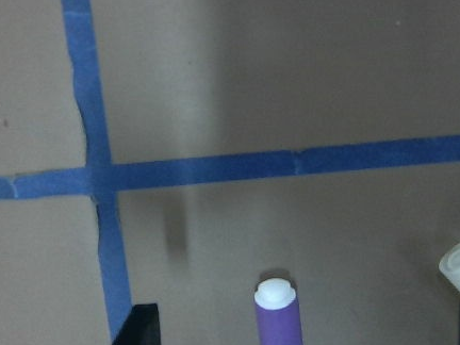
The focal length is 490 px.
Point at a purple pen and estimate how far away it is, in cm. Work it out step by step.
Position in the image: (281, 338)
Edges: (259, 336), (301, 331)
Span in pixels = sqrt((301 - 259)^2 + (336 - 331)^2) = 42 px
Real span: about 1.6 cm
Depth = focal length * real span / span in pixels = 490 * 1.6 / 42 = 18.7 cm
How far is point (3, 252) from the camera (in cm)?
18.3
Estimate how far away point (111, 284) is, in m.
0.19
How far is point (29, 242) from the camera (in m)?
0.18
